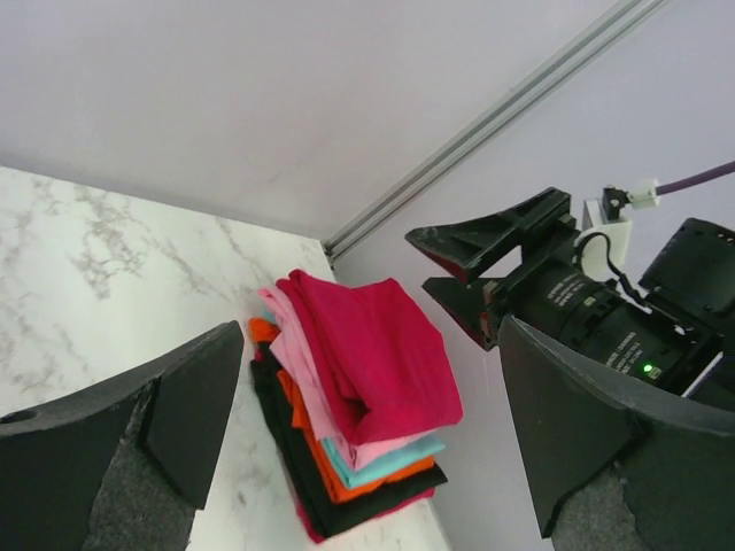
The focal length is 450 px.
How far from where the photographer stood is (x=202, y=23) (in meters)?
0.381

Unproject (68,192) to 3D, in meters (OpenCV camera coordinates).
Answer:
(-0.305, -0.085, 0.445)

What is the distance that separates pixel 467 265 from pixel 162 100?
1.095ft

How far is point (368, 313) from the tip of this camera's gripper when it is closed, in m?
0.431

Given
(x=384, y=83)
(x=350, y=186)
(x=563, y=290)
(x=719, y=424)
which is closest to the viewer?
(x=719, y=424)

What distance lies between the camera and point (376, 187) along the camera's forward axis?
717 millimetres

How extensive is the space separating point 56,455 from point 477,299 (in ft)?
1.179

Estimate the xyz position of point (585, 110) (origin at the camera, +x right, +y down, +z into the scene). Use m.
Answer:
(0.286, -0.226, 0.606)

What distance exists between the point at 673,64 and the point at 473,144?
0.861ft

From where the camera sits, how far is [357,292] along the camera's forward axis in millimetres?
617

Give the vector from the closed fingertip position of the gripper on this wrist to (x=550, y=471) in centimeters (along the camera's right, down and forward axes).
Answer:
(4.4, 2.8, -4.1)

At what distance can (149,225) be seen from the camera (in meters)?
0.501

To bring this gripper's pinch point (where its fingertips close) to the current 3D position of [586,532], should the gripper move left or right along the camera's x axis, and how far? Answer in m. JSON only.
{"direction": "right", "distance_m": 0.045}

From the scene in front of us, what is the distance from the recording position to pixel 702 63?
53.6cm

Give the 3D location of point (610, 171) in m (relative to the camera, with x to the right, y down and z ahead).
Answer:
(0.307, -0.137, 0.581)

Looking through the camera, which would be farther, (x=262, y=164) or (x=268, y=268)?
(x=268, y=268)

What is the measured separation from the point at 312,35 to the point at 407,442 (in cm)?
44.0

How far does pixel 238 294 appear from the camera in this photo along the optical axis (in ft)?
1.795

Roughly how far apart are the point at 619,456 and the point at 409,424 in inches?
15.64

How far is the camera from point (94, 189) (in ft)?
1.544

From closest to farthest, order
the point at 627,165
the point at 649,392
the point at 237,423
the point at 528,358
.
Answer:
the point at 649,392 → the point at 528,358 → the point at 237,423 → the point at 627,165

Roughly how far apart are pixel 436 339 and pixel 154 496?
54.5 centimetres

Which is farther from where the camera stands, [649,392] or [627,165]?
[627,165]

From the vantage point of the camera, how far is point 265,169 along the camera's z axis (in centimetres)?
57.2

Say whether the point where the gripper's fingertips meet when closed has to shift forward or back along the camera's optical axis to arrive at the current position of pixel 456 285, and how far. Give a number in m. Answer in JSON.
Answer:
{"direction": "forward", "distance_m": 0.264}

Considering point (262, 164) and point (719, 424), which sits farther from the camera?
point (262, 164)

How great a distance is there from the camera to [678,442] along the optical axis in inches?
2.48
